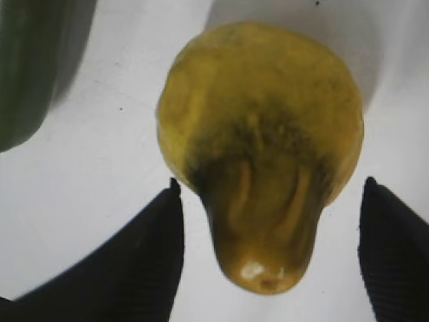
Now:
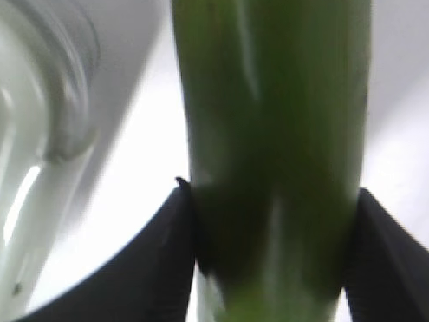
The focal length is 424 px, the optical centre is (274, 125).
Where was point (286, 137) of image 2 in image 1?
out of view
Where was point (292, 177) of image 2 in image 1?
out of view
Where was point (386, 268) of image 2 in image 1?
on the gripper
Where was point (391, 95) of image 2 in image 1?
out of view
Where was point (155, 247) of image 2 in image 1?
on the gripper
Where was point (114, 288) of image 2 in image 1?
on the gripper
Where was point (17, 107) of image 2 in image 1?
out of view
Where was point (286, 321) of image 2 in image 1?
out of view
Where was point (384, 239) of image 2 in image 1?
on the gripper
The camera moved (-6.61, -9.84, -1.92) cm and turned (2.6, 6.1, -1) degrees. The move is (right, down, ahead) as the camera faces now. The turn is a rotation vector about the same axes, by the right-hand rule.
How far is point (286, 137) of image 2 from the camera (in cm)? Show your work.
In image 1: out of view, so can't triangulate
Estimated depth ≈ 8.9 cm
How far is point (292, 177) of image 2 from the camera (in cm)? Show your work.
In image 1: out of view, so can't triangulate
Estimated depth ≈ 9.3 cm
